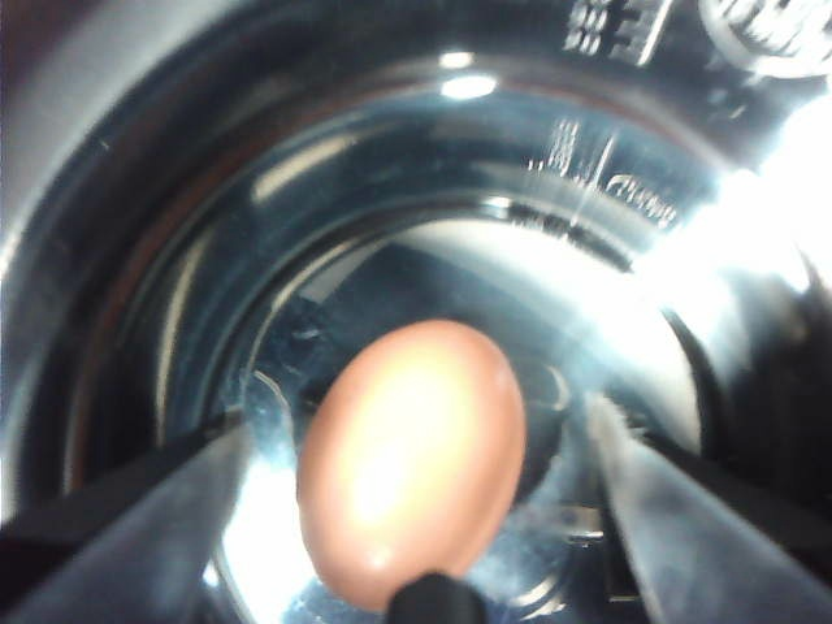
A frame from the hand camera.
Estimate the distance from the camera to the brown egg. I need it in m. 0.101 m.
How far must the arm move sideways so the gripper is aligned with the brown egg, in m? Left by 0.003 m.
